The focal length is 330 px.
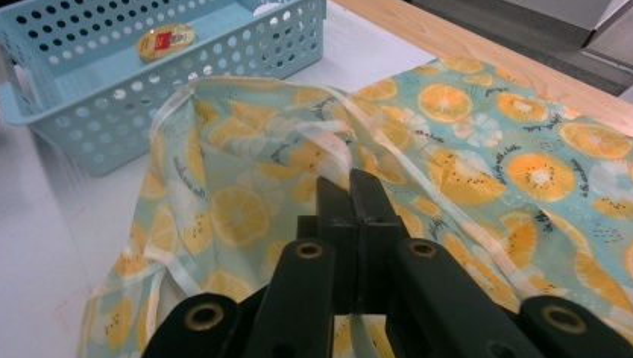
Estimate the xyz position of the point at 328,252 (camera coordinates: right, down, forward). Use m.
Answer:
(0.003, 0.016, 0.071)

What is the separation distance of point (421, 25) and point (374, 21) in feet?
0.208

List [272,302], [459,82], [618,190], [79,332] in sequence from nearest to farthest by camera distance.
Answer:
1. [272,302]
2. [79,332]
3. [618,190]
4. [459,82]

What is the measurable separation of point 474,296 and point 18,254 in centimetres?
34.0

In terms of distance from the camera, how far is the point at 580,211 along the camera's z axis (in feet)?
0.802

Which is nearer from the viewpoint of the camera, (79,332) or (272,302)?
(272,302)

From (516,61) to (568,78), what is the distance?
0.055 metres

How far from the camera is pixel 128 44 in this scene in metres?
0.416

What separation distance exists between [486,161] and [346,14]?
0.903 feet

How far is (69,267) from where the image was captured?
25.3 centimetres

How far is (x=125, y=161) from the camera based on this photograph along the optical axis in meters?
0.307

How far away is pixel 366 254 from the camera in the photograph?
3.11 inches

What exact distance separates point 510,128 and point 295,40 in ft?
0.724

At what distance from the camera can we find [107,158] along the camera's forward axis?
0.292m

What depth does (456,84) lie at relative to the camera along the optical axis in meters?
0.331

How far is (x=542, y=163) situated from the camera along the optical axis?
0.889 ft

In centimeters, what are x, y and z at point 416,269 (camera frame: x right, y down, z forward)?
(2.0, 1.8, 6.6)

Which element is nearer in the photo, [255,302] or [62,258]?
[255,302]

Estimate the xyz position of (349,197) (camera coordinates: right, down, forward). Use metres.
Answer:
(0.010, 0.006, 0.097)

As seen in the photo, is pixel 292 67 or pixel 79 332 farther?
pixel 292 67

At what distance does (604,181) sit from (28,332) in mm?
438

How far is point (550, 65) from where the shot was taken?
1273 millimetres

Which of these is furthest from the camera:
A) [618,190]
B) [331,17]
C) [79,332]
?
[331,17]
